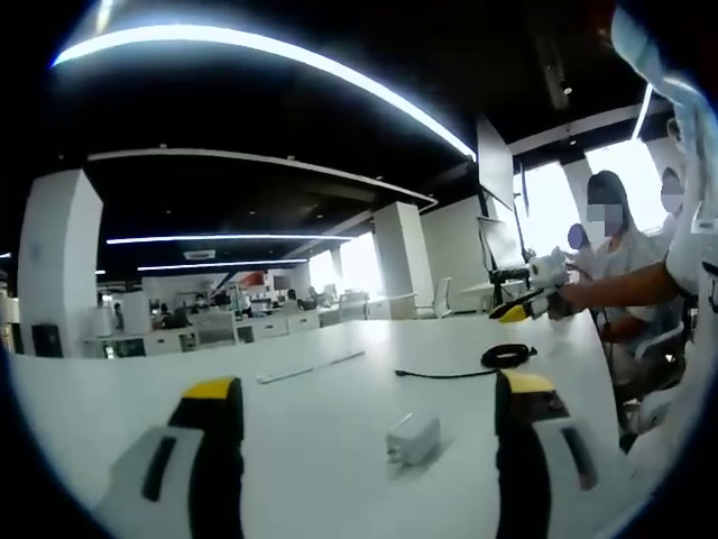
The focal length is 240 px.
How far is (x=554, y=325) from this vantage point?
426 millimetres

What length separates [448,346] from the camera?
1.740 feet

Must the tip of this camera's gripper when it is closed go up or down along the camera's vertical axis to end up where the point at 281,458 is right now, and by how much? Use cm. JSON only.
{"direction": "down", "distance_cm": 15.6}

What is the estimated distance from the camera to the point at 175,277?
5412 mm

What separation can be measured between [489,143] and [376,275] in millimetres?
5410

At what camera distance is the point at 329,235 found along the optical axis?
6346 millimetres

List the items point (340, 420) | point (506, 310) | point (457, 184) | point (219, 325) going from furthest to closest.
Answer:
point (457, 184) > point (219, 325) > point (506, 310) > point (340, 420)

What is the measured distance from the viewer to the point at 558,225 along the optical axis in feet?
11.03

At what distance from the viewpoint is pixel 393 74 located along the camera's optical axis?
6.135 feet

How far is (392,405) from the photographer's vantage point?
0.29 metres

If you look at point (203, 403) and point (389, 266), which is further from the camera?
point (389, 266)

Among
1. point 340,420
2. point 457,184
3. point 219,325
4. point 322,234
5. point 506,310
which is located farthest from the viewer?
point 322,234

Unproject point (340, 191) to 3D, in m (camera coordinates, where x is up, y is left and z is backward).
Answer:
(1.413, 0.428, -4.192)

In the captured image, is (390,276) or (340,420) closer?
(340,420)

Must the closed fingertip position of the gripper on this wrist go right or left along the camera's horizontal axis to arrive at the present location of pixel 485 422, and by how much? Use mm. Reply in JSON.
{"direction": "right", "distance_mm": 137}

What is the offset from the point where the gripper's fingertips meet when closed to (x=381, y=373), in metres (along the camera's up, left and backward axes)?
(-0.160, -0.039, -0.318)

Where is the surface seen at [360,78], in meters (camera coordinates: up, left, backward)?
(1.545, 0.025, -1.468)

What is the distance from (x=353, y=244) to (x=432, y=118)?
4805mm

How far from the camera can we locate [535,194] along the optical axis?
11.973 ft

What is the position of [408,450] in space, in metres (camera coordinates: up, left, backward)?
(-0.158, -0.039, -0.158)

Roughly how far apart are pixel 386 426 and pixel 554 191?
5.13 m

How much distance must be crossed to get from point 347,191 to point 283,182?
4.011 feet

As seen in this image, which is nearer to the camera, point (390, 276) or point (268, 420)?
point (268, 420)

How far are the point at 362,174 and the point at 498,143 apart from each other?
3.05 meters

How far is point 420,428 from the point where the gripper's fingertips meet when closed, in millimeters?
122

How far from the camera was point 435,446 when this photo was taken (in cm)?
18.1

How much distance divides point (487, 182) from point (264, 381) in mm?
954
